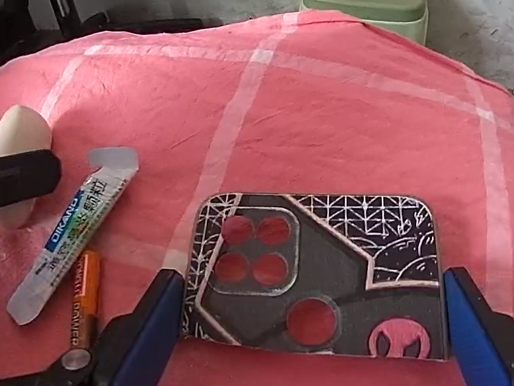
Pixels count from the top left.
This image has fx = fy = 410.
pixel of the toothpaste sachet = (77, 240)
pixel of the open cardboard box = Not in view.
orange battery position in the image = (84, 300)
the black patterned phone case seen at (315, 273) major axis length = 0.073 meters.
